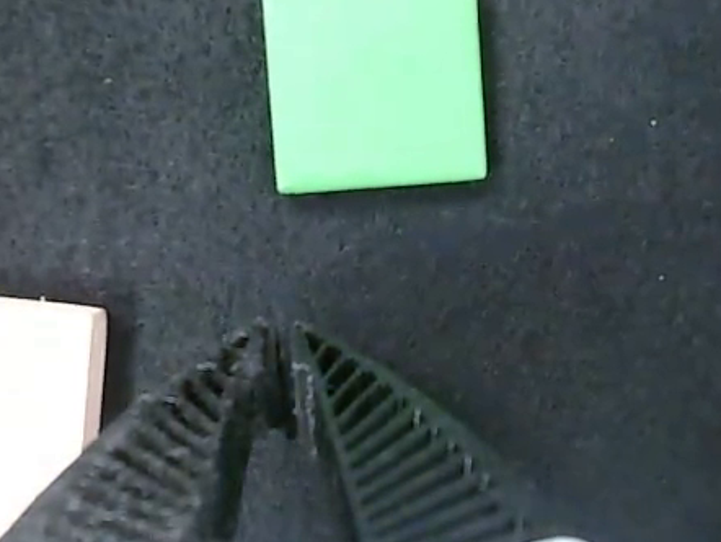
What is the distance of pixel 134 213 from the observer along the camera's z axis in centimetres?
13.3

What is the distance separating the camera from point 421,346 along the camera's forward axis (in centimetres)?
13.7

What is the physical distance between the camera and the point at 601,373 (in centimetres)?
13.8

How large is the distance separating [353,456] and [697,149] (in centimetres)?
8.6

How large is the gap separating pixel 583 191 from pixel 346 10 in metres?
0.053

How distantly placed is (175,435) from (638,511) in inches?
3.50

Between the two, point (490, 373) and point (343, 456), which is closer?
point (343, 456)

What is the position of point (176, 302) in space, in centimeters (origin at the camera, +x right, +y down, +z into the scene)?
(-3.3, 0.6, 13.4)

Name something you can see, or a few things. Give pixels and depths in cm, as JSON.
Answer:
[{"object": "green square", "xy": [377, 75], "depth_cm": 12.4}]

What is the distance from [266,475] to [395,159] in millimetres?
62

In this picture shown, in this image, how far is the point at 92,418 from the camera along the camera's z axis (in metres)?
0.134

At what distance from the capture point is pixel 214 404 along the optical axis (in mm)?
106

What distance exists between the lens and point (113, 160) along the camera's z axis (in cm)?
13.2

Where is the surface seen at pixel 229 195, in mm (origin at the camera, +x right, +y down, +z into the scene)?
(-24, -14, 133)

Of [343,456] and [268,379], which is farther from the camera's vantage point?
[268,379]

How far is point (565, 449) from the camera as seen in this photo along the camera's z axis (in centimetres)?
13.9

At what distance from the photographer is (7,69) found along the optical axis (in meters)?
0.130
